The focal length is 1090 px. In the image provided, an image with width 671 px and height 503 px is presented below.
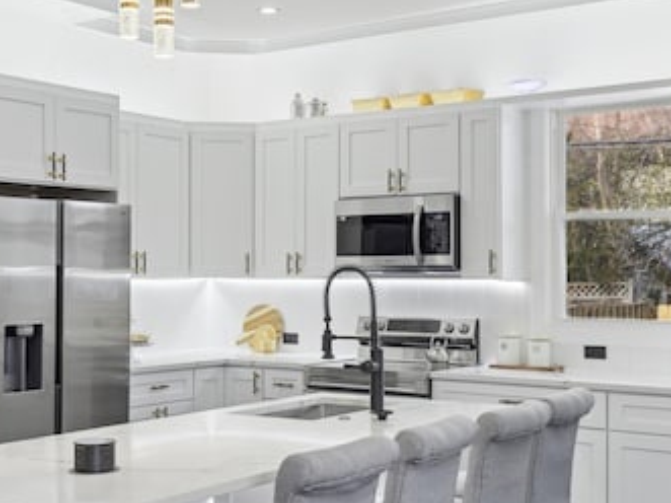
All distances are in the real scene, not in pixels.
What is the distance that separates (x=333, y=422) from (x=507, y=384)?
74.5 inches

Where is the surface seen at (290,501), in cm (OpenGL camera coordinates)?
(-11, -59, -255)

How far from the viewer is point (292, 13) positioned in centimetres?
639

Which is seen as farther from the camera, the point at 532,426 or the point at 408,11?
the point at 408,11

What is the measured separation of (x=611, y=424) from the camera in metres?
5.33

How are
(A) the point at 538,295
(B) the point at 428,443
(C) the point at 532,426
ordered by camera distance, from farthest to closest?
(A) the point at 538,295
(C) the point at 532,426
(B) the point at 428,443

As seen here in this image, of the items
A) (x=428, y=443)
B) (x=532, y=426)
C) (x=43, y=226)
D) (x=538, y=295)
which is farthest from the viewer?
(x=538, y=295)

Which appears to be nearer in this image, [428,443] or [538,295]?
[428,443]

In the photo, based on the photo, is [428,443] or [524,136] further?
[524,136]

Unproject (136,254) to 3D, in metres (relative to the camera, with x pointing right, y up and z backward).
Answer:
(-1.17, -0.02, -6.37)

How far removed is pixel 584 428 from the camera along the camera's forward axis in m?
5.39

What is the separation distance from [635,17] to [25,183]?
10.9ft

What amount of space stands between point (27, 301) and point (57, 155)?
0.83 metres

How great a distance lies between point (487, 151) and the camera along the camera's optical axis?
19.9ft

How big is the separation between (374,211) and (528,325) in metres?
1.08

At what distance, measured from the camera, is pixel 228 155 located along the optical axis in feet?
22.5

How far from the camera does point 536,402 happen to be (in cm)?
374

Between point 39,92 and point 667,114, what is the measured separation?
324 cm

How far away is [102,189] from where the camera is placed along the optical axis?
582cm

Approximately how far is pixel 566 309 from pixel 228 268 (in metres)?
2.06

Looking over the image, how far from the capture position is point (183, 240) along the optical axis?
262 inches

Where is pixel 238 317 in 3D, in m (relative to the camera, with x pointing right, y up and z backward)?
(-0.65, -0.44, -7.27)

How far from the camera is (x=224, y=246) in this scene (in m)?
6.82
